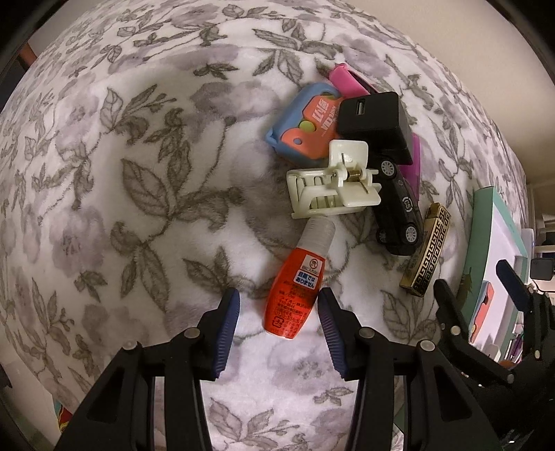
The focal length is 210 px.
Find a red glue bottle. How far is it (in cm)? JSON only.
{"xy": [295, 287], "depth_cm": 11.1}
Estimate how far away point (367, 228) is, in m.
0.143
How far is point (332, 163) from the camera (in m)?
0.096
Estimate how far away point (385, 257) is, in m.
0.145
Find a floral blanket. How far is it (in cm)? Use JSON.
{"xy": [143, 190], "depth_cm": 12.0}
